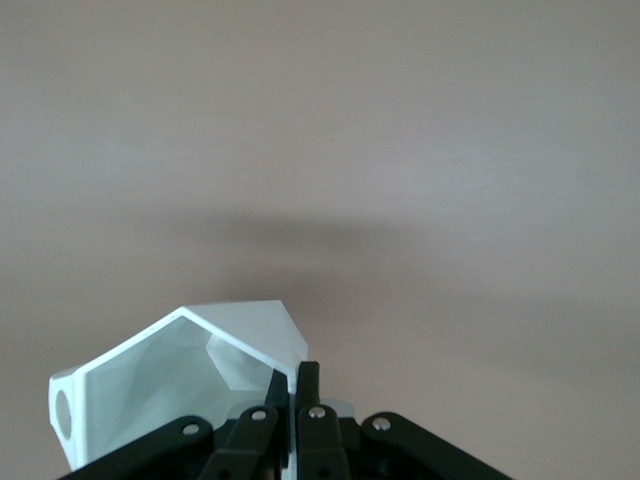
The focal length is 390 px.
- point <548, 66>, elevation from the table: 0.0 inches
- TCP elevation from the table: 9.8 inches
